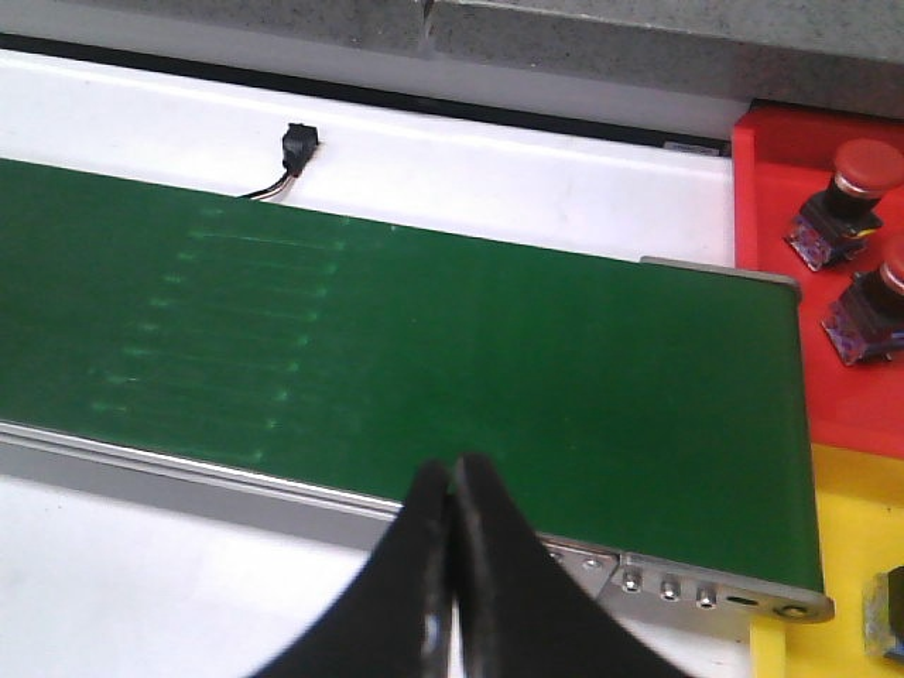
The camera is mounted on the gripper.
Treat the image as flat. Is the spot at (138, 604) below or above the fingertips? below
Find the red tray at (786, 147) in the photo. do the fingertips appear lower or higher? lower
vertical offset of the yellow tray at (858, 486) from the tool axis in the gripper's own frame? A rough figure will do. down 13 centimeters
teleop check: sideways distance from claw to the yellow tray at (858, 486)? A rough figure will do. right 20 centimeters
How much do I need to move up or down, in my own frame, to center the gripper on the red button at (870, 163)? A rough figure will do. up 2 centimeters
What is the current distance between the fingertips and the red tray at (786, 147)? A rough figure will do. approximately 45 centimeters
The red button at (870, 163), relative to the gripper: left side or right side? right
